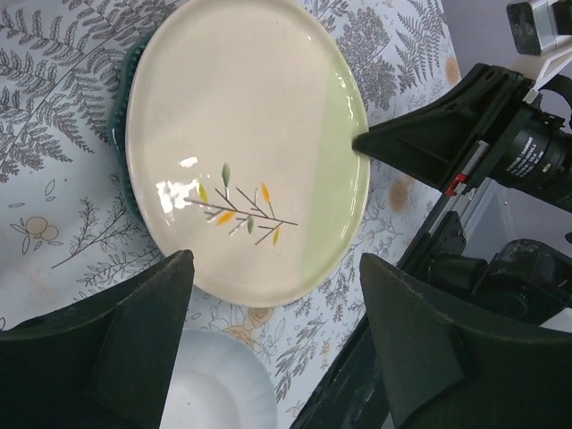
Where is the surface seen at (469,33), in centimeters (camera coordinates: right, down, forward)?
(27.5, -26.6, 50.0)

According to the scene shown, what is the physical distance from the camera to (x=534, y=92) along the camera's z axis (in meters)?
0.23

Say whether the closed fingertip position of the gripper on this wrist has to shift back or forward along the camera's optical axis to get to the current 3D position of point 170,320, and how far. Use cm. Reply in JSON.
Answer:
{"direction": "back", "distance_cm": 3.0}

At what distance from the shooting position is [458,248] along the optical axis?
1.665ft

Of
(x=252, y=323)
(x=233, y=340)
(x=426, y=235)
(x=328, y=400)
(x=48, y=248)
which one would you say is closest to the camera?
(x=48, y=248)

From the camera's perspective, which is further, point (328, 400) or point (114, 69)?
point (328, 400)

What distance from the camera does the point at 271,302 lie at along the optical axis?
0.24m

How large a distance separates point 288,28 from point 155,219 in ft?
0.54

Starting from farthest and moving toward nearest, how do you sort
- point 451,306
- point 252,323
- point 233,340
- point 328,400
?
point 328,400
point 252,323
point 233,340
point 451,306

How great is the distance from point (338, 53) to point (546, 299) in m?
0.31

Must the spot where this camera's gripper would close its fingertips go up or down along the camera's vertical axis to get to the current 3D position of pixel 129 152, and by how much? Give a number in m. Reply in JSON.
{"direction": "up", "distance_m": 0.050}

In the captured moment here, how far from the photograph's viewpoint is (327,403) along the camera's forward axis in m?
0.35

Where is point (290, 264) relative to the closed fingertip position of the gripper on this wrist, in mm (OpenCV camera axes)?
(9, 17, 108)

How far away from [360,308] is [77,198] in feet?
0.96

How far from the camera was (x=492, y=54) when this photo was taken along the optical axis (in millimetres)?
500

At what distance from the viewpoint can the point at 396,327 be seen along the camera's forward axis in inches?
4.11

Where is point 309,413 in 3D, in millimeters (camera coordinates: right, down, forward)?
(30, 189, 337)

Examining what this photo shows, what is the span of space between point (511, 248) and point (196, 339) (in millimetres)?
359

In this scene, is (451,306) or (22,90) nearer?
(451,306)

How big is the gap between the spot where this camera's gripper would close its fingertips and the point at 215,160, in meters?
0.09

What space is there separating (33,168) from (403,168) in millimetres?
265

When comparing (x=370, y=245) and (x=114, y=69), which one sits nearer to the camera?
(x=114, y=69)

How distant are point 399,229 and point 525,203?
14.53 inches

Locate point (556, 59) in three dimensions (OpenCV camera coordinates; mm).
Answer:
(202, -115, 252)

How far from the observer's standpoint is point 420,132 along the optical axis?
0.936ft

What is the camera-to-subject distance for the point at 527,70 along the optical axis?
262 mm

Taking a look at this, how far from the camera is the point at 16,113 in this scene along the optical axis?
0.18 m
